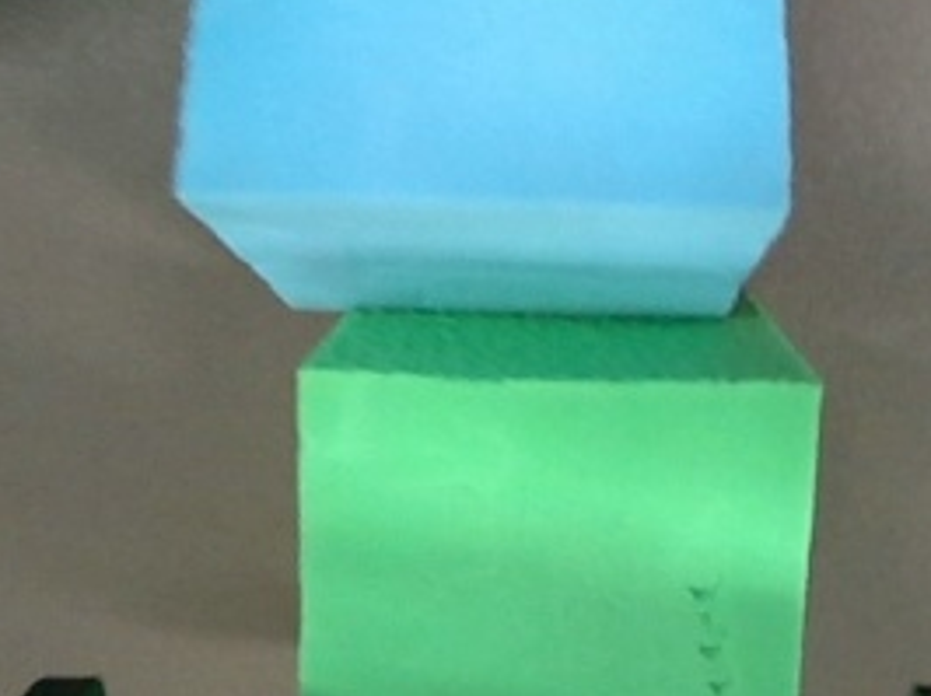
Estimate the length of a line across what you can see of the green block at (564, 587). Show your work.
Physical span ≈ 5.4 cm
Edge pixels: (302, 587), (803, 587)
Span in pixels = 803 - 302 = 501 px
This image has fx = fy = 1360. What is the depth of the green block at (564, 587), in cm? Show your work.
Distance from the camera = focal length · physical span / span in pixels = 1360 · 5.4 / 501 = 14.7 cm
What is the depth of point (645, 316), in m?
0.17
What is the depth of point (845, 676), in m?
0.23
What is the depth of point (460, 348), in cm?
15.5
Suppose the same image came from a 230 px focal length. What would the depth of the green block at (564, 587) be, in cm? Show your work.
Distance from the camera = focal length · physical span / span in pixels = 230 · 5.4 / 501 = 2.5 cm
